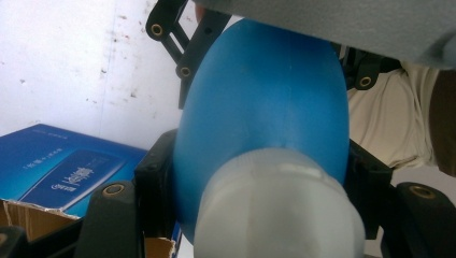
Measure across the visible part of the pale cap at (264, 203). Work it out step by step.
Real size ≈ 3.6 cm
Edge pixels: (201, 203), (350, 203)
Apparent size = 350 − 201 = 149 px
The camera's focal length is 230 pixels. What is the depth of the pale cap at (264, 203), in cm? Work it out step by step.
Depth = focal length × real size / apparent size = 230 × 3.6 / 149 = 5.6 cm
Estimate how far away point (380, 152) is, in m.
0.48
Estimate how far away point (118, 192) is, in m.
0.07
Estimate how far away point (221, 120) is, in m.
0.07
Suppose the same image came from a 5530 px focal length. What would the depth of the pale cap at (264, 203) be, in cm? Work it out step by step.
Depth = focal length × real size / apparent size = 5530 × 3.6 / 149 = 133.6 cm
